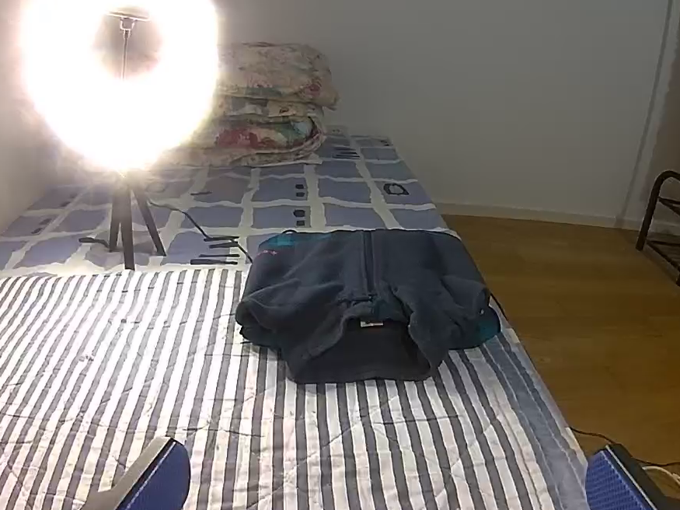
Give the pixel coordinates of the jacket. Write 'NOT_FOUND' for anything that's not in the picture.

column 365, row 305

